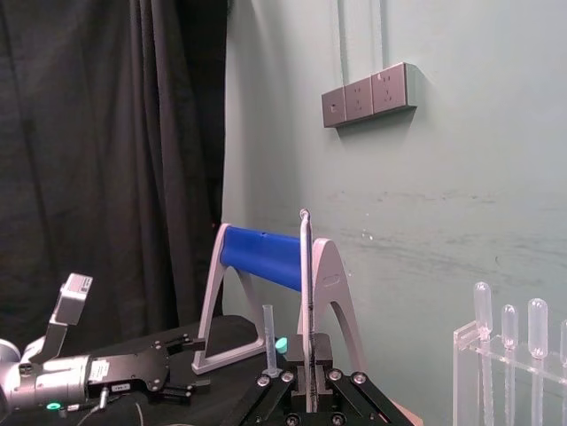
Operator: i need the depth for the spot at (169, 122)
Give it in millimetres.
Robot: about 981 mm
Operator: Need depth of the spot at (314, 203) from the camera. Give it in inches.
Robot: about 41.3 in
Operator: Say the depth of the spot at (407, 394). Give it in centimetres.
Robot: about 83.1 cm
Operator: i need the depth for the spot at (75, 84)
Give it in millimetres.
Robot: about 1120 mm
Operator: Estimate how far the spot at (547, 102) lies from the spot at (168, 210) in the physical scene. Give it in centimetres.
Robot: about 89.3 cm
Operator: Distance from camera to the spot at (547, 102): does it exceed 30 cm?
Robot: yes
